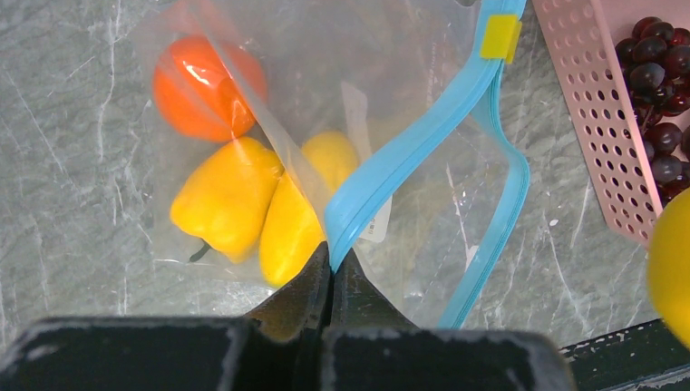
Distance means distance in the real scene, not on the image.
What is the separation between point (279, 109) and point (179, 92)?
0.08m

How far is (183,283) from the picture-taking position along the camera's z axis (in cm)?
35.3

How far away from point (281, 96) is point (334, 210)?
0.23m

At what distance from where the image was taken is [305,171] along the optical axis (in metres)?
0.27

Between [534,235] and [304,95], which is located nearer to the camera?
[304,95]

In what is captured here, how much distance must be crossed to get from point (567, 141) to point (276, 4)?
0.890 feet

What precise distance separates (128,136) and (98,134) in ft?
0.08

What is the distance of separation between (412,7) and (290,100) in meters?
0.12

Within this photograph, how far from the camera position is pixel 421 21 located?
31.0 cm

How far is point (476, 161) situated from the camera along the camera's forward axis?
0.34m

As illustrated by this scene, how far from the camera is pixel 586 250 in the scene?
0.36m

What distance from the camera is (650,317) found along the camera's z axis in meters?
0.38

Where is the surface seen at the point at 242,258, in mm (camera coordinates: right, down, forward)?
(-78, 48, 301)

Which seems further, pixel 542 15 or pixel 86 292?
pixel 86 292

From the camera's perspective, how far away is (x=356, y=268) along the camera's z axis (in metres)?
0.11

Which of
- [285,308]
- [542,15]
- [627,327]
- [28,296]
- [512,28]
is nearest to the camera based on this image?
[285,308]

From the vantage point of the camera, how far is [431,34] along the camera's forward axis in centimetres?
31.2

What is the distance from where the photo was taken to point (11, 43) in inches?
12.14

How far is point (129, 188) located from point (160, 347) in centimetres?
34.5

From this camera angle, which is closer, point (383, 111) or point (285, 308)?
point (285, 308)

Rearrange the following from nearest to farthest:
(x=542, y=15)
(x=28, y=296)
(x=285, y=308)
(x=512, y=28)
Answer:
(x=285, y=308), (x=512, y=28), (x=542, y=15), (x=28, y=296)

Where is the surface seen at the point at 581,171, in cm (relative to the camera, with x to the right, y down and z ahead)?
(21.4, -2.1, 34.7)

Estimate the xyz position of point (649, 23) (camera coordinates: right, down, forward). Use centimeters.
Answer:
(24.0, -13.5, 30.2)
